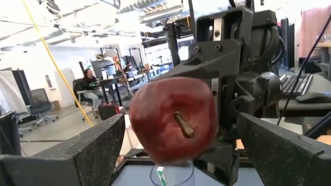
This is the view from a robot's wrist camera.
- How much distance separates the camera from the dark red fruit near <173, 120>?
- 3.9 in.
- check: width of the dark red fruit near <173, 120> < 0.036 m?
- No.
